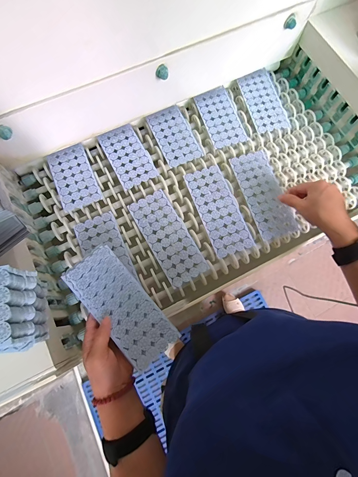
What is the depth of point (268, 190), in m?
0.535
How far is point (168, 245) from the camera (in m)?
0.509
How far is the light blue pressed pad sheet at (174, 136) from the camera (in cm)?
57.5
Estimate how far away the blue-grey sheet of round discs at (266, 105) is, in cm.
61.0
